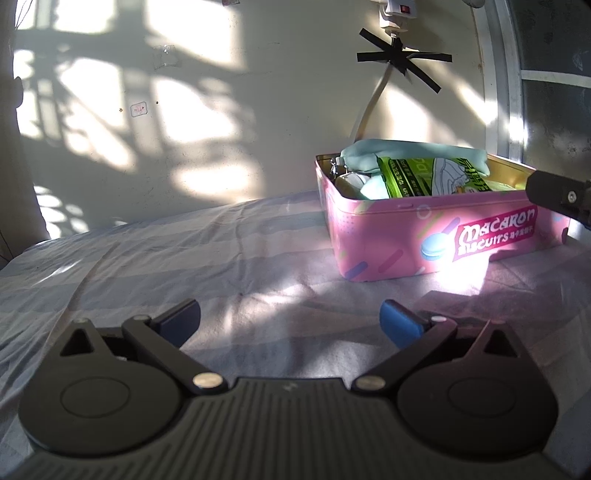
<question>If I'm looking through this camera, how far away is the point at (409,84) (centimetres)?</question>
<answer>45.4 cm.</answer>
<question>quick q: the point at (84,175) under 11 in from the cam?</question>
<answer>No.</answer>
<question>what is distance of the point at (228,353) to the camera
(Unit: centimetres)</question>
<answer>17.2 cm.</answer>
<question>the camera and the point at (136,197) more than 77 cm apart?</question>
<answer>No.</answer>
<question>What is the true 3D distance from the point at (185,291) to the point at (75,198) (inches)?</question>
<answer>17.6 in.</answer>
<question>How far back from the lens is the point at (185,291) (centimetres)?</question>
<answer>24.6 cm.</answer>
